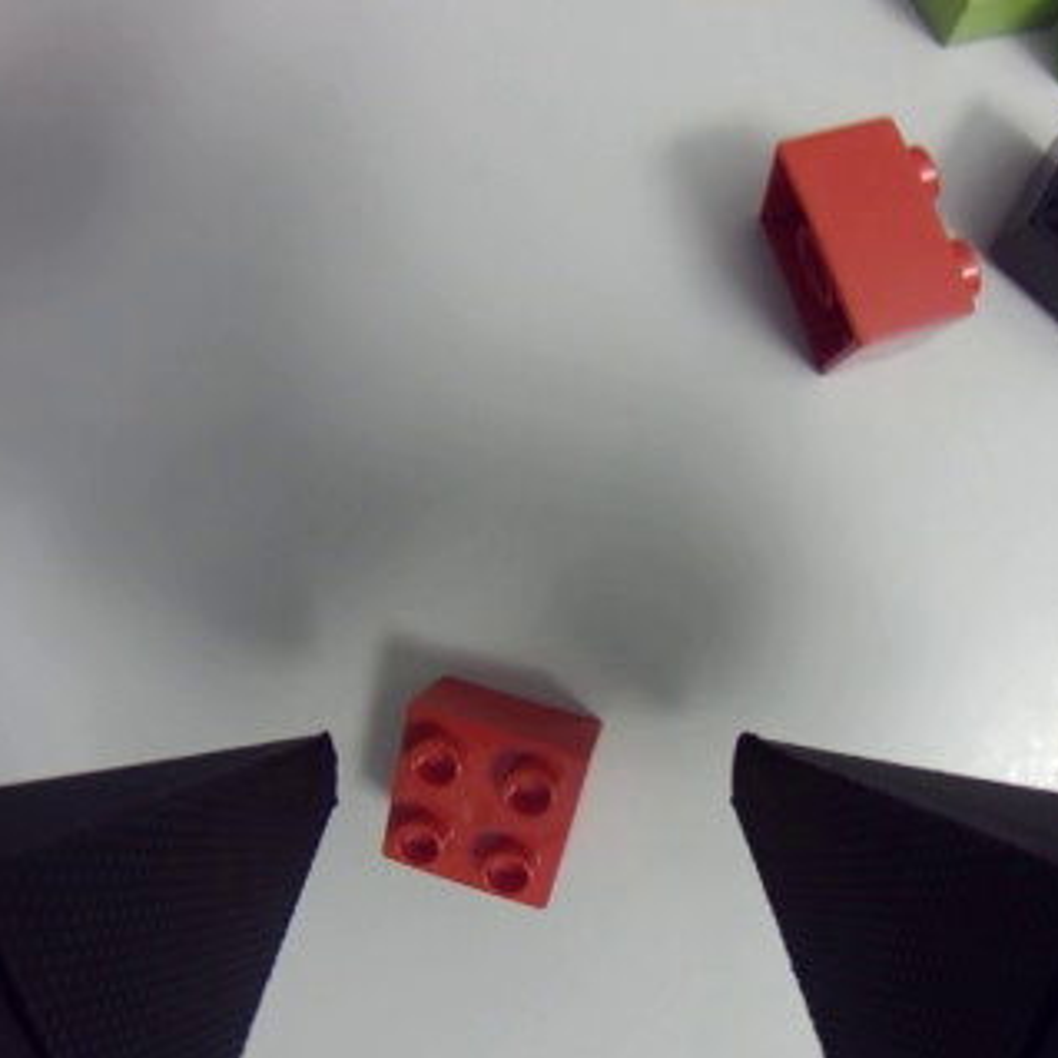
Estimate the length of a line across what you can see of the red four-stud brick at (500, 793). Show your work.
Physical size ~ 3.3 cm
Edge pixels: (391, 762), (576, 815)
Apparent size = sqrt((576 - 391)**2 + (815 - 762)**2) = 192 px
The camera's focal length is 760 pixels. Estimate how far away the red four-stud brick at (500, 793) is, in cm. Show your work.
Depth = focal length * physical size / apparent size = 760 * 3.3 / 192 = 13.1 cm
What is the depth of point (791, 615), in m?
0.128
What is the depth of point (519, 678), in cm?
13.9
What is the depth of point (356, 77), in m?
0.131
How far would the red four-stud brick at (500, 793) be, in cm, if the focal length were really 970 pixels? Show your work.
Depth = focal length * physical size / apparent size = 970 * 3.3 / 192 = 16.7 cm
